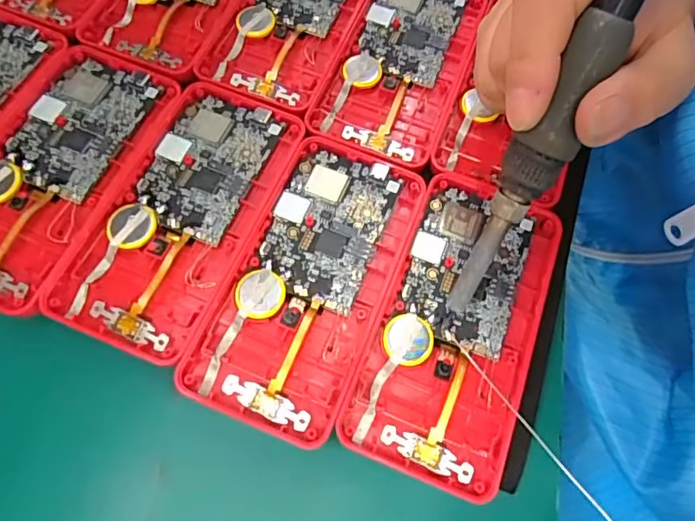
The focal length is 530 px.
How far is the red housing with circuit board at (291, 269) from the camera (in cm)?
22.0
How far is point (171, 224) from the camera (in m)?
0.225
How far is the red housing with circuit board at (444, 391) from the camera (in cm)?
21.8
